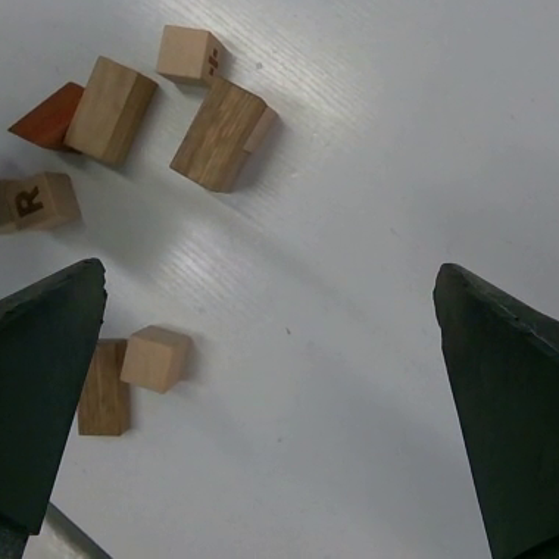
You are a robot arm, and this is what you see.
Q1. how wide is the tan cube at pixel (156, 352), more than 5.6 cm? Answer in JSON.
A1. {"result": false}

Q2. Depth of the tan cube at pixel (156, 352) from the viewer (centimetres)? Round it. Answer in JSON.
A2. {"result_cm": 35}

